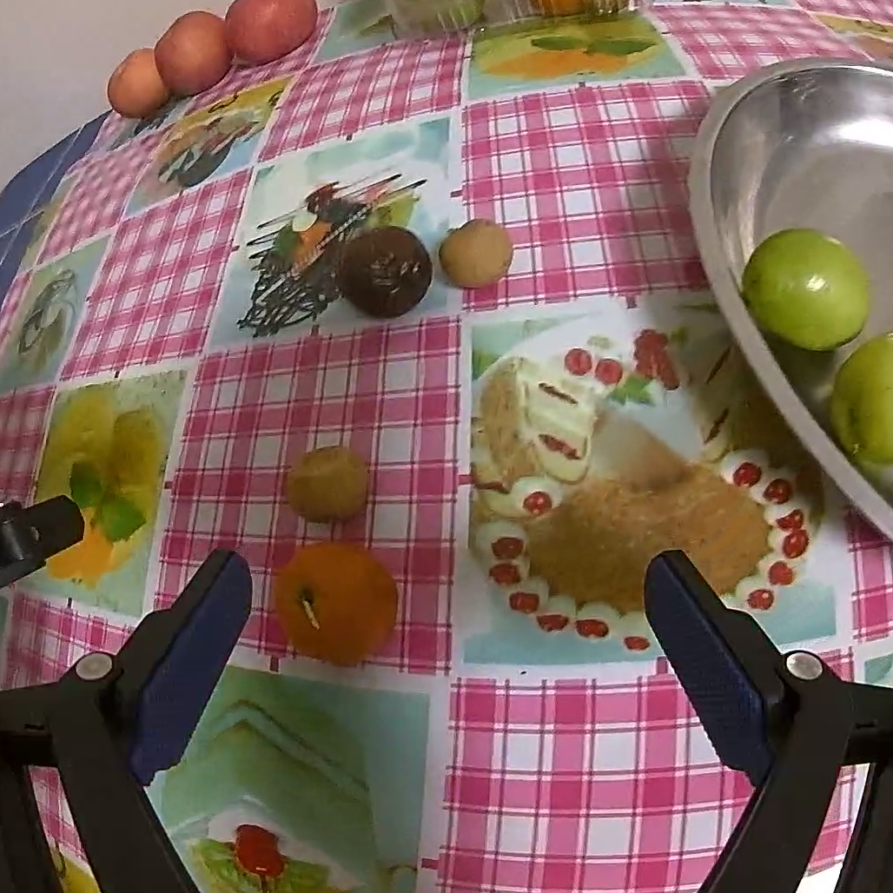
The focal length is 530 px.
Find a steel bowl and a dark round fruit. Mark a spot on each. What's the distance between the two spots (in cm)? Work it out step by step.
Steel bowl: pixel (856, 127), depth ≈ 16.6 cm
Dark round fruit: pixel (384, 272), depth ≈ 17.9 cm
Offset in the image plane ≈ 22.9 cm
Depth offset = 17.9 − 16.6 = 1.3 cm
Straight-line distance = √(offset in the image plane² + depth offset²) = √(22.9² + 1.3²) = 22.9 cm
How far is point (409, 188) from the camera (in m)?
0.23
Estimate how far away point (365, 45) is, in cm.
32.3
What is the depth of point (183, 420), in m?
0.22
